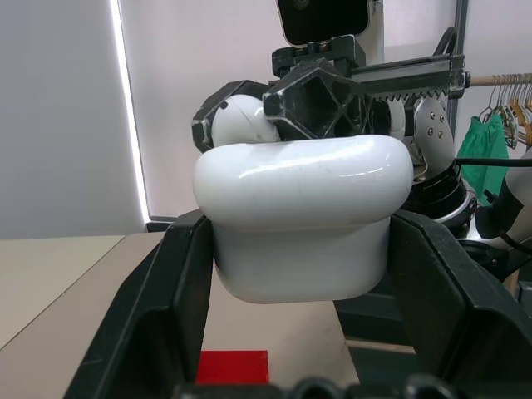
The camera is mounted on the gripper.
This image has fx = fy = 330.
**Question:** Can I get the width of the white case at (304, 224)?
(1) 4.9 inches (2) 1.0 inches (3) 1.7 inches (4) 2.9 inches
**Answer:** 3

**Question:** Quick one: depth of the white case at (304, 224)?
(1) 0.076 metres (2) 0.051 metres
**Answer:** 1

